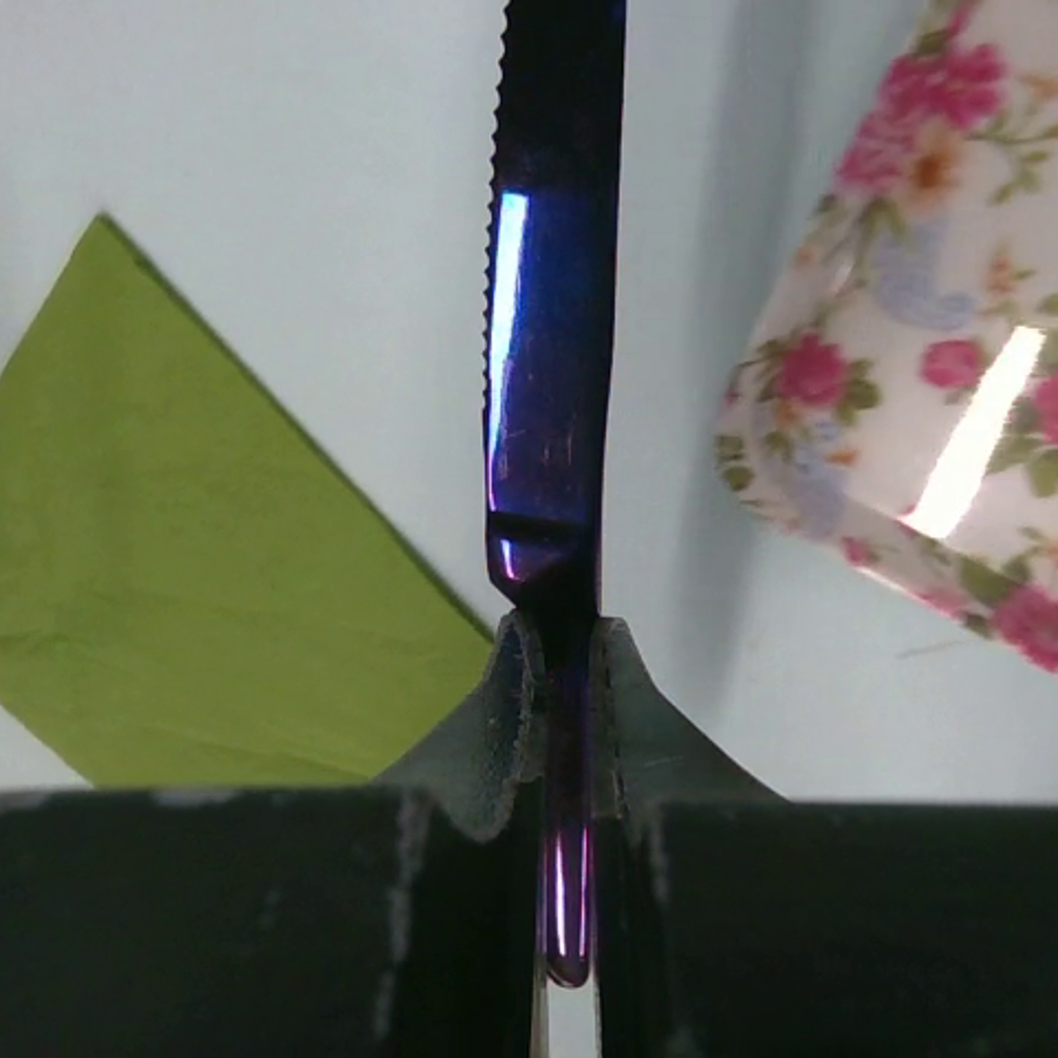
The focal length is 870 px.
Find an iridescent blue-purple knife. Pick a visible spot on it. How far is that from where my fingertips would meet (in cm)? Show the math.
Where the fingertips would meet: at (573, 632), depth ≈ 14.9 cm
Iridescent blue-purple knife: at (563, 45), depth ≈ 11.5 cm
Ahead = object depth - fingertip depth = 11.5 - 14.9 = -3.4 cm
Right of the fingertips ≈ -0.1 cm
Down from the fingertips ≈ -8.3 cm
Distance = √(ahead² + right² + down²) = √((-3.4)² + (-0.1)² + (-8.3)²) = 9.0 cm
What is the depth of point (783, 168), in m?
0.188
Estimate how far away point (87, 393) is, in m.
0.270
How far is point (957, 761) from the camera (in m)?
0.230
